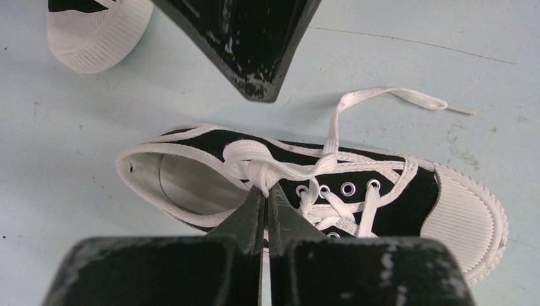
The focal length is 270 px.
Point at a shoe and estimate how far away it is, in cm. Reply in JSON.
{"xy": [96, 28], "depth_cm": 24.0}
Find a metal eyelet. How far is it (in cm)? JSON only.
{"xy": [348, 184], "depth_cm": 16.4}
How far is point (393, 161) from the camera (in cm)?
16.6
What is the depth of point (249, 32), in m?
0.086
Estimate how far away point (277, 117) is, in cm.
23.3
